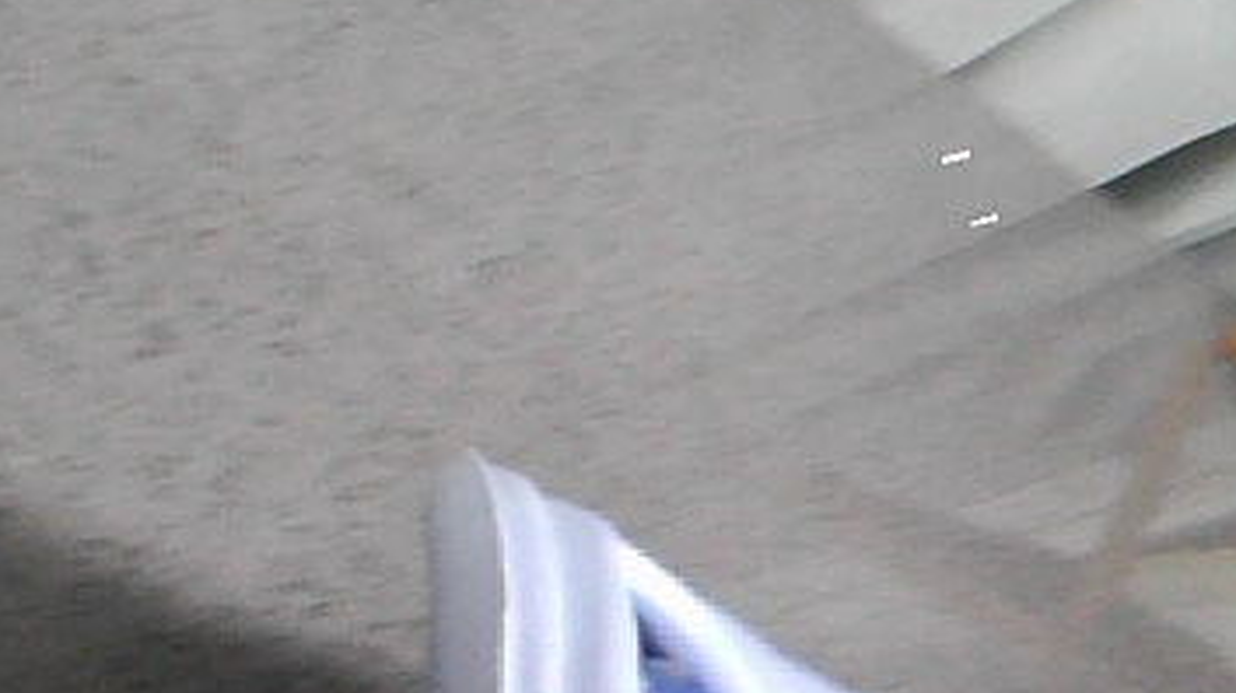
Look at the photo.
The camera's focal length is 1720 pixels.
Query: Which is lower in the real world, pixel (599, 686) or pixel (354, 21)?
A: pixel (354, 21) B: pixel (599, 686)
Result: A
